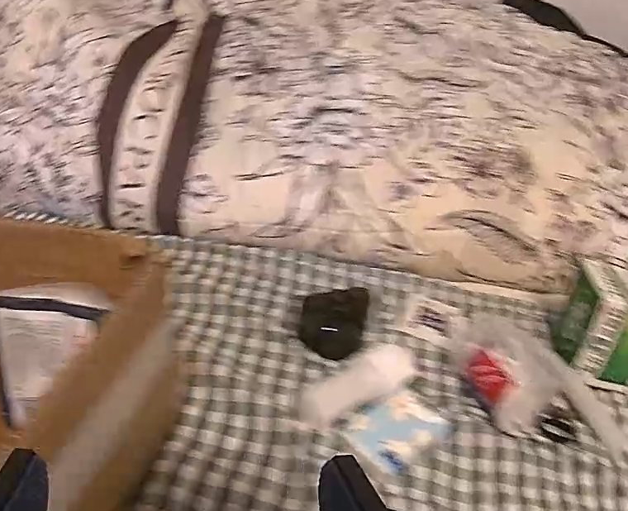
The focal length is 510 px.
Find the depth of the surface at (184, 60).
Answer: ~24 in
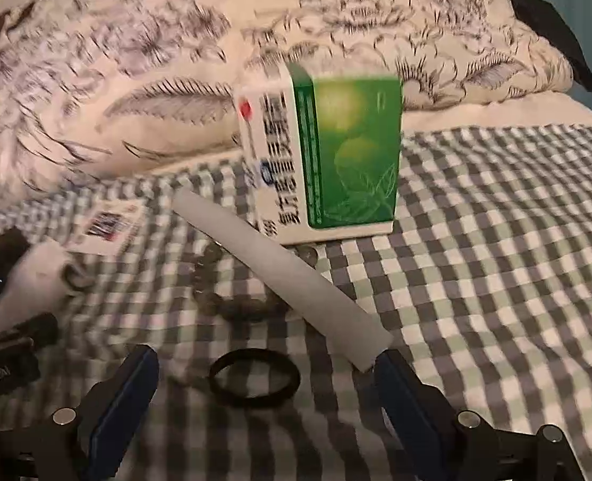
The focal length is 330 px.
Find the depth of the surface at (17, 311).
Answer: ~6 in
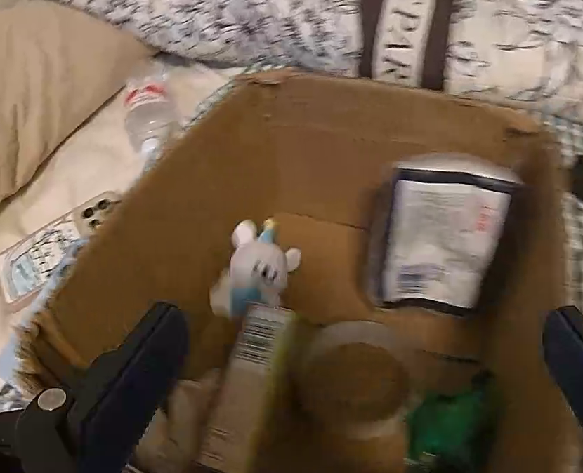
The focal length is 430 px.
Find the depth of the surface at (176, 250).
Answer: ~11 in
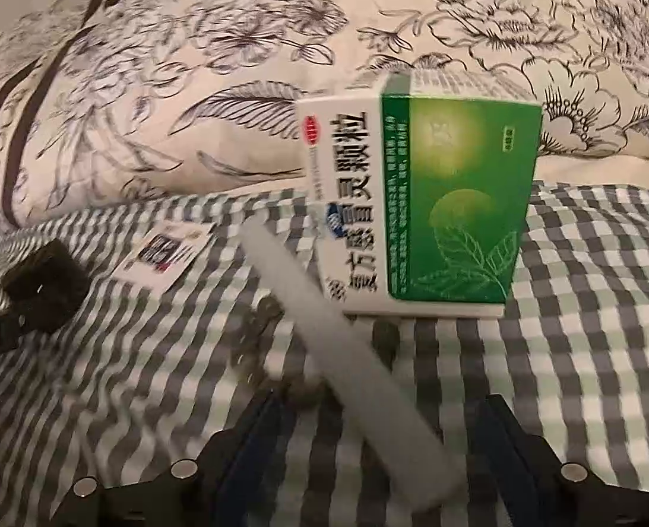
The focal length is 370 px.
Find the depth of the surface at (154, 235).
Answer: ~10 in
